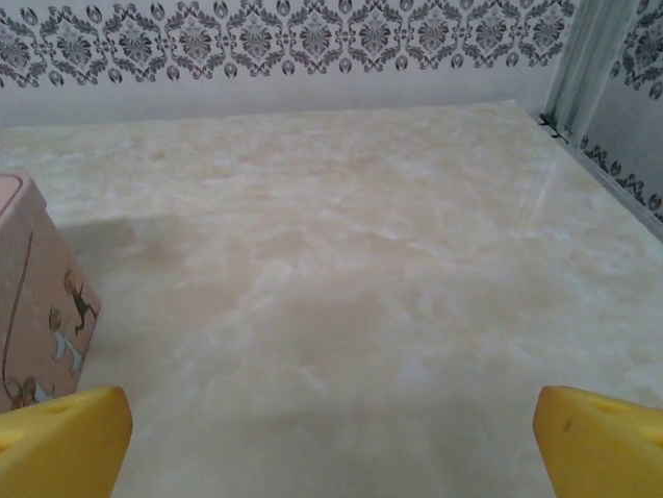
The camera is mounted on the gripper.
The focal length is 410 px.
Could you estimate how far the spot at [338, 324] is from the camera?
Somewhere near 22.7 centimeters.
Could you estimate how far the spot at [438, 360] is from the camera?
Somewhere near 20.8 centimeters.
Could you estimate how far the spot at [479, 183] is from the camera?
Somewhere near 33.1 centimeters.
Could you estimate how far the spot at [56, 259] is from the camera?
Somewhere near 19.5 centimeters.
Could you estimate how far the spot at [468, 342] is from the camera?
Somewhere near 21.6 centimeters.
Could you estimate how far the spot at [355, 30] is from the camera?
Somewhere near 41.0 centimeters.
